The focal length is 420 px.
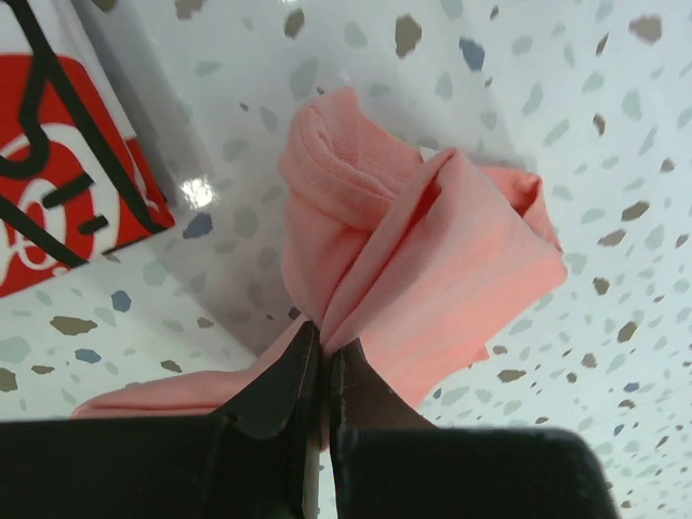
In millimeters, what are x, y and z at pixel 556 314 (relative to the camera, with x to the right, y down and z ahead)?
(158, 40, 326)

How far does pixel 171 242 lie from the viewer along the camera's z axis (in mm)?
253

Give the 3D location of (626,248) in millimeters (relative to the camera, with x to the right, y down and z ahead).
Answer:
(201, -11, 306)

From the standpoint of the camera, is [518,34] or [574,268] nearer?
[518,34]

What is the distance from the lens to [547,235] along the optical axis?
27.6 cm

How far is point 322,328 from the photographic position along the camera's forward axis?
0.135 metres

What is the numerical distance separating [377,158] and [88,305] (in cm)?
20.3

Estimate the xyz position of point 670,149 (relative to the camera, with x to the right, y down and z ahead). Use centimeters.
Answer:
(21.0, -7.5, 27.5)

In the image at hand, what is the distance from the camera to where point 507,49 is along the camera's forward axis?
9.08 inches

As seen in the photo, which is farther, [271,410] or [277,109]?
[277,109]

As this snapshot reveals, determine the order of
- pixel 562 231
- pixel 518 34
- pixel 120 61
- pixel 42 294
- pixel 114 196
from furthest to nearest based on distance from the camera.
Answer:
pixel 562 231 → pixel 42 294 → pixel 518 34 → pixel 120 61 → pixel 114 196

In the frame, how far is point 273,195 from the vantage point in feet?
0.818

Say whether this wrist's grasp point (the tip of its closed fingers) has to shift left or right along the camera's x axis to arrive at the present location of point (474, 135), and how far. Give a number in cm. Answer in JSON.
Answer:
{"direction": "right", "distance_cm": 8.0}

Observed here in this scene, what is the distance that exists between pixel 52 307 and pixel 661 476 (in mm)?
600

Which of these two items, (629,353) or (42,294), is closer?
(42,294)

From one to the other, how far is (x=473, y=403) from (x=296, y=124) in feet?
0.887

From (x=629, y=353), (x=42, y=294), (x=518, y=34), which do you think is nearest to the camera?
(x=518, y=34)

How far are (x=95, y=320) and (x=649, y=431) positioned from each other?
0.504 meters

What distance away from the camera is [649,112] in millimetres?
260

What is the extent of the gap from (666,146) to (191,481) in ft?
1.111

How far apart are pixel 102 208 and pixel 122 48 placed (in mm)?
86

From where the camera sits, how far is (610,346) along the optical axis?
352 millimetres

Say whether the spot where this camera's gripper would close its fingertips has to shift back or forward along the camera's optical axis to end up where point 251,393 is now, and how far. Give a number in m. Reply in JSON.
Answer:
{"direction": "back", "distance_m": 0.062}

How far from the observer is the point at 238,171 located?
24.0 cm

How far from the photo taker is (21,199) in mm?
168

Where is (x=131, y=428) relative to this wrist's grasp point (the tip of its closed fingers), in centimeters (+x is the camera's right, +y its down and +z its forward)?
(-0.9, -1.1, -11.5)

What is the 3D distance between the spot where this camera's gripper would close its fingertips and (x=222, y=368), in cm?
18.3
